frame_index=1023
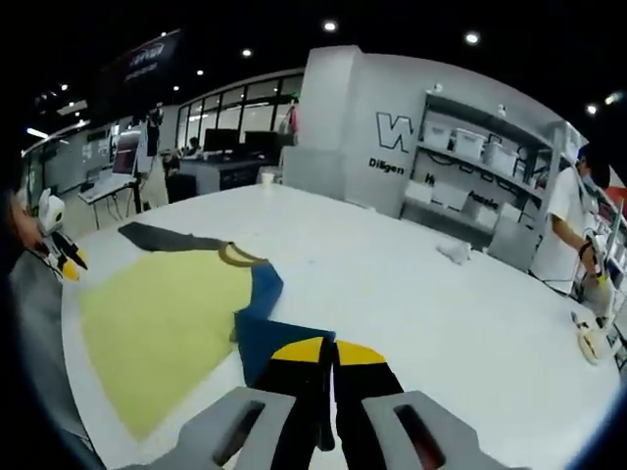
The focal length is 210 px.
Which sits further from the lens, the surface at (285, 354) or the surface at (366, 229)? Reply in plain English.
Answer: The surface at (366, 229), by depth.
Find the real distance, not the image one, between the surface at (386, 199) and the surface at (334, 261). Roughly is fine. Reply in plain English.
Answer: They're about 2222 millimetres apart.
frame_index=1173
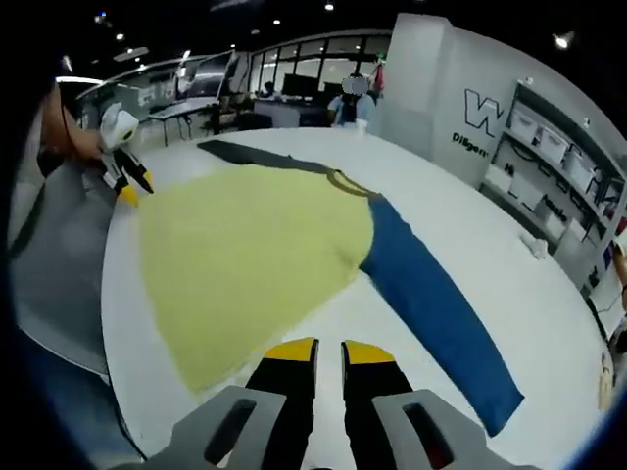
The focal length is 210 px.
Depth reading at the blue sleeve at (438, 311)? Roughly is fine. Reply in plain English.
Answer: Roughly 227 millimetres.
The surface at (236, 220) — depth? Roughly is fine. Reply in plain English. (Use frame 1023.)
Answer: 640 millimetres, roughly.
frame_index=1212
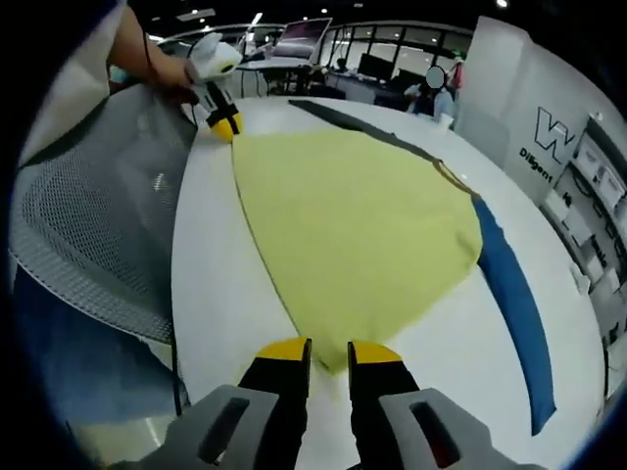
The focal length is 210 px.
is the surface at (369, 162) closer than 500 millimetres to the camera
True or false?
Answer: true
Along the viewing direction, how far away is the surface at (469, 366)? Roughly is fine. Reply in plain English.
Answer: Estimated at 133 millimetres.
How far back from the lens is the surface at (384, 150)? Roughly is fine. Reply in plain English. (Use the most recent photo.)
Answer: About 363 millimetres.
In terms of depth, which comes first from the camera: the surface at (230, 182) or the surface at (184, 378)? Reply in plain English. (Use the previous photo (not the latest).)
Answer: I'd say the surface at (184, 378).
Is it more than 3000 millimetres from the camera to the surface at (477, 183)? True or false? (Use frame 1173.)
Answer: false
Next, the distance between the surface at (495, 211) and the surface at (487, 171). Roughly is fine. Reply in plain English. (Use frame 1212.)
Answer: Best guess: 349 millimetres.
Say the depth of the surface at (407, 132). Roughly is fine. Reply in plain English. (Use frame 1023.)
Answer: The surface at (407, 132) sits about 2122 millimetres away.
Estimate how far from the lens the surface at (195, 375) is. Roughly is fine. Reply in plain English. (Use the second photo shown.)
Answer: 126 millimetres or so.
